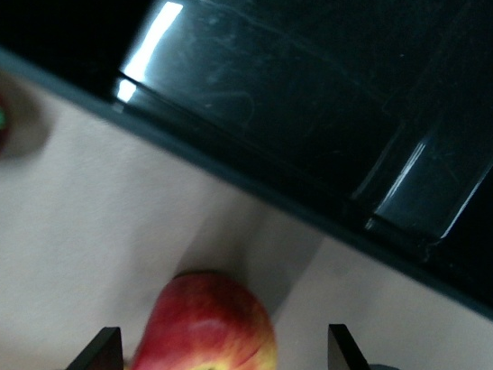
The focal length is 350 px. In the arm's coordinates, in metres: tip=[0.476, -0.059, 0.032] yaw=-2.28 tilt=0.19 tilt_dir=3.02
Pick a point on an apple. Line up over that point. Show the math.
Apple: pixel (204, 346)
Where the gripper would land: (226, 333)
Offset right in the picture: about -0.010 m
Offset up in the picture: about 0.009 m (measured parallel to the ground, though from here the point appears below the landing spot)
Picture right, in the arm's axes = (cos(yaw), sin(yaw)) = (cos(-2.28), sin(-2.28)) = (-0.651, -0.759)
Picture up, in the arm's axes = (-sin(yaw), cos(yaw)) = (0.759, -0.651)
Move = offset right * picture right + offset up * picture up = -0.010 * (-0.651, -0.759) + 0.009 * (0.759, -0.651) = (0.013, 0.002) m
Target = tip + move = (0.476, -0.059) + (0.013, 0.002) = (0.489, -0.057) m
Distance to move = sqrt(0.013^2 + 0.002^2) = 0.013 m
Lined up before the move (within 0.02 m)? 0.013 < 0.02, so yes
